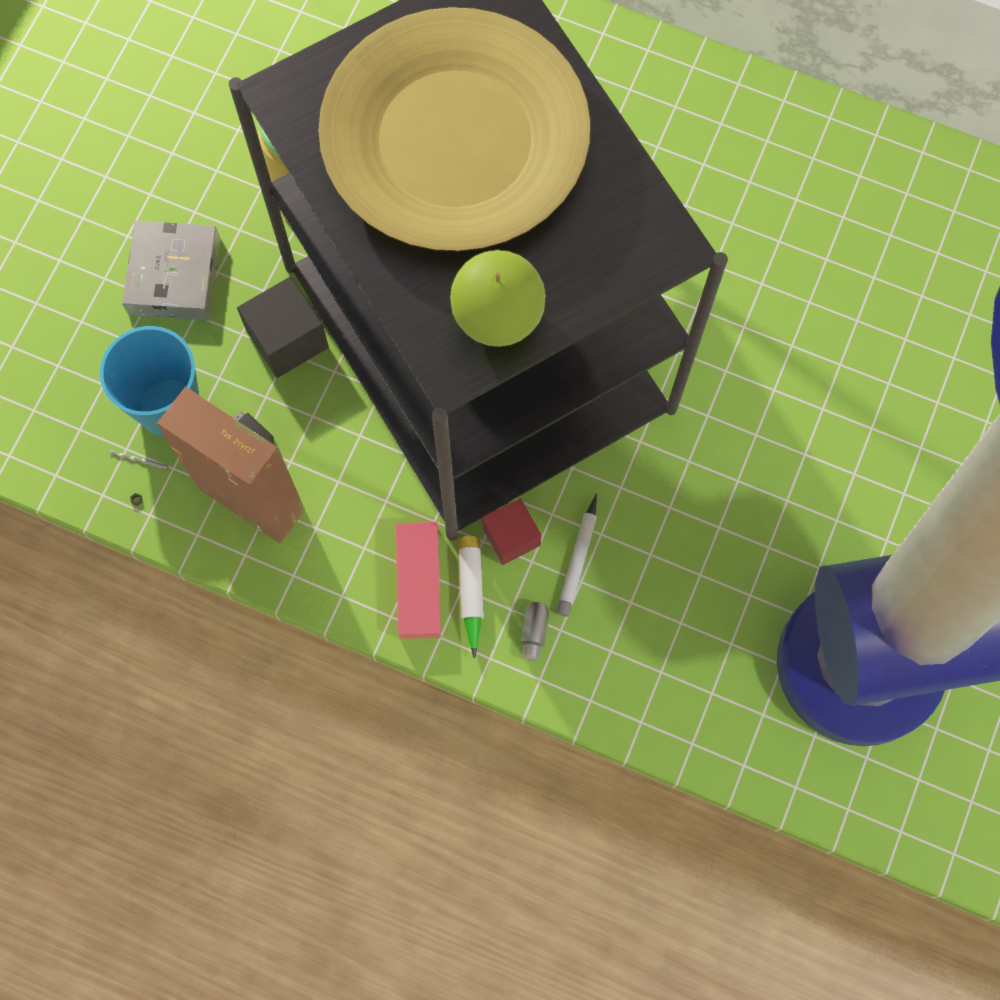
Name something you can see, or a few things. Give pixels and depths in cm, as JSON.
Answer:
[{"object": "block", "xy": [511, 531], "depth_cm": 133.2}]

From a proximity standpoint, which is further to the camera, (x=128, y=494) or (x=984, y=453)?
(x=128, y=494)

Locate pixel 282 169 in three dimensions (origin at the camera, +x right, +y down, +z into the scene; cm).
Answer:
(-18.7, -28.4, 133.7)

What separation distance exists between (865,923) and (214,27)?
4.181ft

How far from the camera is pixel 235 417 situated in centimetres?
138.8

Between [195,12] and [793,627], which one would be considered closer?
[793,627]

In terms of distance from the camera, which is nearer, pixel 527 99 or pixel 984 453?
pixel 984 453

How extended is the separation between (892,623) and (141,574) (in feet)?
3.91

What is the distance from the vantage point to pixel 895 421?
4.595ft

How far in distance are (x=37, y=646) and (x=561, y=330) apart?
1.15 metres

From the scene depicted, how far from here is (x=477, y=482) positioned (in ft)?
4.52

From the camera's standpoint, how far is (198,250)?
4.645ft

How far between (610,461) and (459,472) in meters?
0.22

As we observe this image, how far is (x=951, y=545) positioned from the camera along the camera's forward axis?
3.052 feet

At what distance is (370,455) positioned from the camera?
4.561 feet

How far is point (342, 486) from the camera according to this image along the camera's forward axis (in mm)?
1382

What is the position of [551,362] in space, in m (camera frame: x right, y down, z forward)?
(0.041, -0.110, 1.242)

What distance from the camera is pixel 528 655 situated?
132.3 cm
